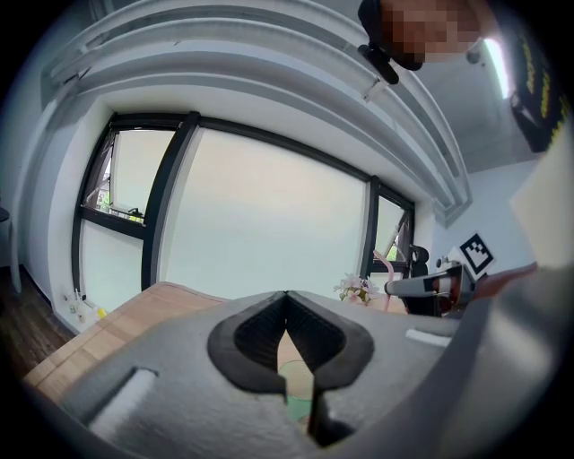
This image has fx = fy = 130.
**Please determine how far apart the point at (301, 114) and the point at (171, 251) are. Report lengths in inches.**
Roughly 47.5 inches in a straight line.

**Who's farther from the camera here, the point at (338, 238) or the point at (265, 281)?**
The point at (338, 238) is further.

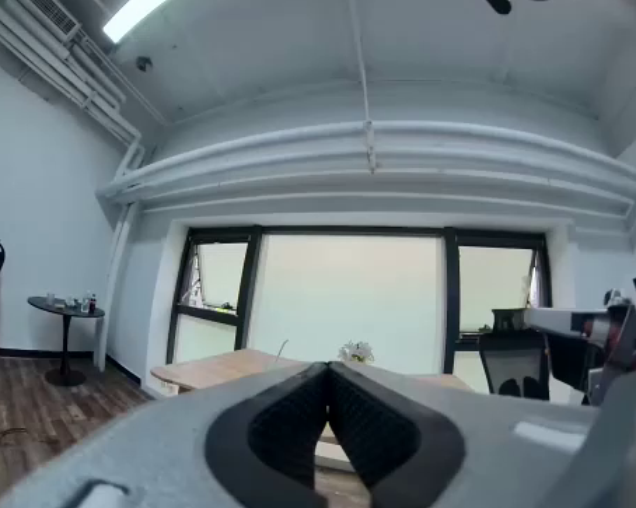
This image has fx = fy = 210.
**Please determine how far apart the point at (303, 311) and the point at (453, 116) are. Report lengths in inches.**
Roughly 80.1 inches in a straight line.

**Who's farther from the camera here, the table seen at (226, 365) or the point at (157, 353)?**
The point at (157, 353) is further.

